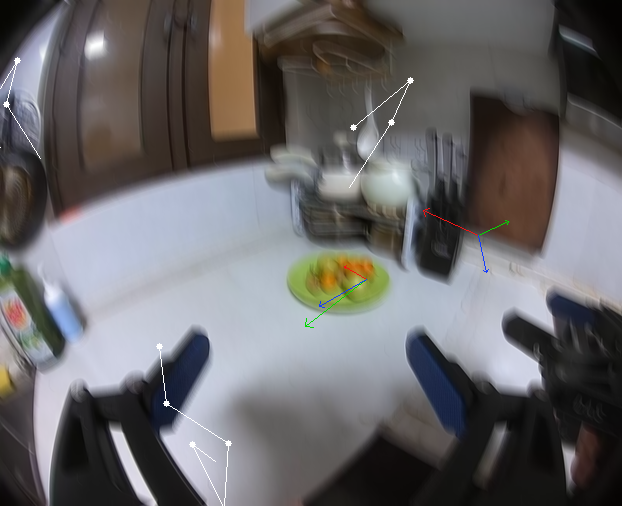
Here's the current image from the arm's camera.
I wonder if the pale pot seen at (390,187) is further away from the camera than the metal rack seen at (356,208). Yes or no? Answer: no
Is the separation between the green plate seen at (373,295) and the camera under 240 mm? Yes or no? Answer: no
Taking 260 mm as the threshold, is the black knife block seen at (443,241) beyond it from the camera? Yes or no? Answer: yes
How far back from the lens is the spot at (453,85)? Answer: 425 mm
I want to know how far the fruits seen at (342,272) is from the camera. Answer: 508 mm
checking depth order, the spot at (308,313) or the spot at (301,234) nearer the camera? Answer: the spot at (308,313)
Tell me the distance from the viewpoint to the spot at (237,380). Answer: 304 mm
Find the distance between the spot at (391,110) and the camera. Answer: 599 mm
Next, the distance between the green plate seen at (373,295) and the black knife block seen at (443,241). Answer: 221 mm
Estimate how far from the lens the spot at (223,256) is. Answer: 645 mm
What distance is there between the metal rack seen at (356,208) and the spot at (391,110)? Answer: 354 mm
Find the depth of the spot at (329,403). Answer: 271 mm
